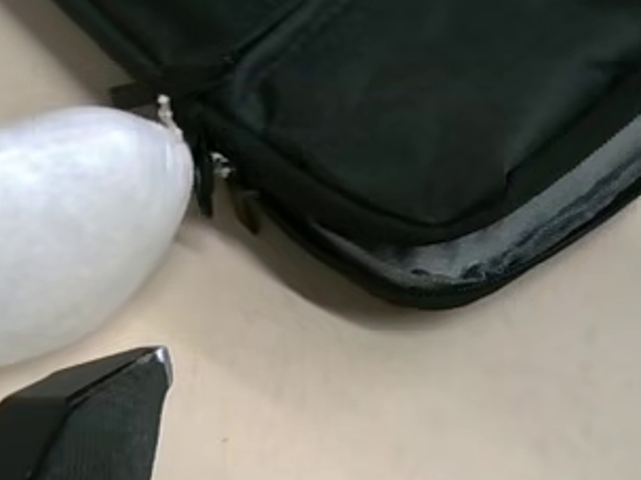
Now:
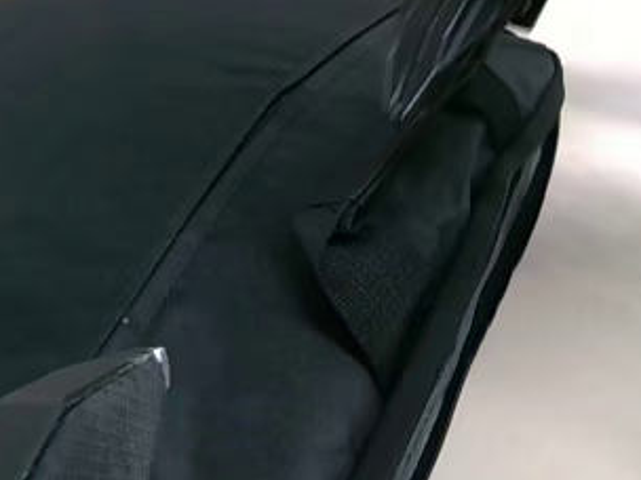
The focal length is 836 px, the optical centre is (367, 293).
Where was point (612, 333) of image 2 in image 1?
out of view
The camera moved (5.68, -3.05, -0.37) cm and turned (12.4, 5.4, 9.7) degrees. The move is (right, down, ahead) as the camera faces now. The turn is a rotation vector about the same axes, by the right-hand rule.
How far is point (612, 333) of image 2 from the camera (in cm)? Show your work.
Same point in image 1: out of view, so can't triangulate
Depth ≈ 33.8 cm
